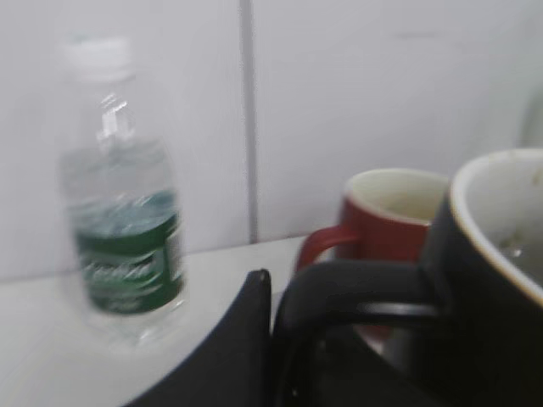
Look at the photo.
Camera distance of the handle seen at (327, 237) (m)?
0.243 m
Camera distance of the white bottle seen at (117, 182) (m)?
0.220 m
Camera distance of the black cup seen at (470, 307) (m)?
0.070 m
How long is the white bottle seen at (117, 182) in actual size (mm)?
169 mm
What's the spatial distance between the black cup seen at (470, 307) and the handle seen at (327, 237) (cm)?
17.4 cm
